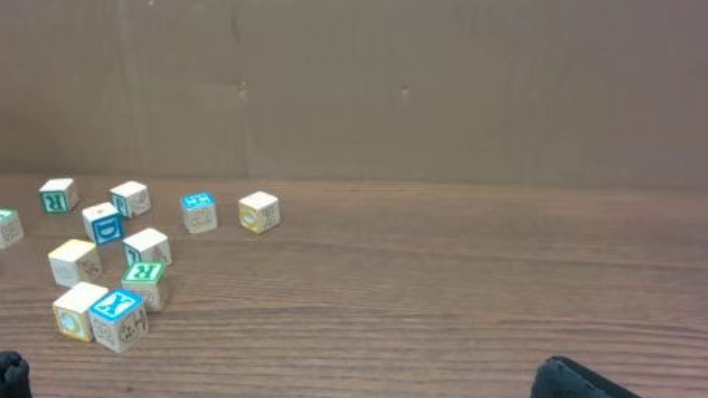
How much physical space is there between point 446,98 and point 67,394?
0.472 meters

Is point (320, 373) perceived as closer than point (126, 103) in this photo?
Yes

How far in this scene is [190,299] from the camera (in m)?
0.413

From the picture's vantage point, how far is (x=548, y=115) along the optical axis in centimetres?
59.5

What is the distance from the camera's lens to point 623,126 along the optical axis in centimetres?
59.8

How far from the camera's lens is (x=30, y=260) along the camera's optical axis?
0.458m

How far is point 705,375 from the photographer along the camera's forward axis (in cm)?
36.3

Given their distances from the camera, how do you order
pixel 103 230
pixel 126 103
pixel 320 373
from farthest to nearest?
pixel 126 103 > pixel 103 230 > pixel 320 373

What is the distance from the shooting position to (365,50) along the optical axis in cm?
57.1

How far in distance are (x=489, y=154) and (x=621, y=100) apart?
147 mm

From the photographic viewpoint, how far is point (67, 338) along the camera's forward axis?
36.4cm

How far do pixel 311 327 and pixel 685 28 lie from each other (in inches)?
19.15

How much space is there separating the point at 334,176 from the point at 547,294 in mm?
293

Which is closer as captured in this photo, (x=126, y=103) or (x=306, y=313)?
(x=306, y=313)

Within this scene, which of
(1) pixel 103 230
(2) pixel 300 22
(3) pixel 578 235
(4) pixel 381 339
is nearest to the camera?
(4) pixel 381 339

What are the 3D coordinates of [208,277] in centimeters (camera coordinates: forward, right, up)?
(44.3, -13.1, -7.1)

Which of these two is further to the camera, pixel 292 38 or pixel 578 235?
pixel 292 38

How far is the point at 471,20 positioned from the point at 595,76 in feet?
0.487

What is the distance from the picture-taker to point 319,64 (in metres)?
0.579

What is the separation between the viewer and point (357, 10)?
21.78 inches

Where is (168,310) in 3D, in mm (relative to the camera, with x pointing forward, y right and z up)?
(400, -152, -91)

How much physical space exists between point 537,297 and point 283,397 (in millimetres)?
227

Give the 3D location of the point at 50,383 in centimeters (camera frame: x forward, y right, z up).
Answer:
(32.5, -20.9, -12.8)
